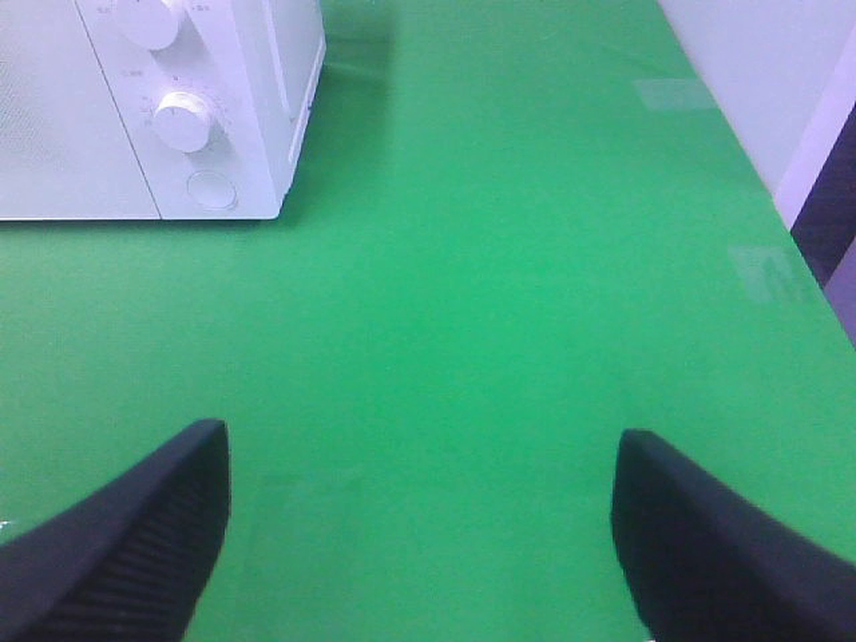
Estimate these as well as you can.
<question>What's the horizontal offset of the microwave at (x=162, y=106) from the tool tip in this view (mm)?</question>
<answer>Left by 164 millimetres.</answer>
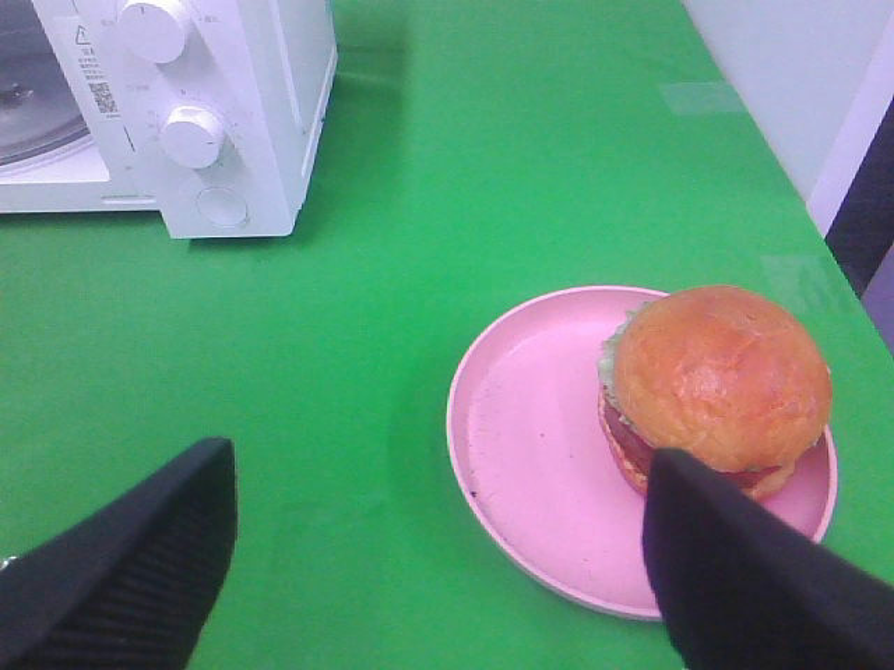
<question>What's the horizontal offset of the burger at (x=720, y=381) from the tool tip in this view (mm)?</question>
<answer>Right by 123 millimetres.</answer>
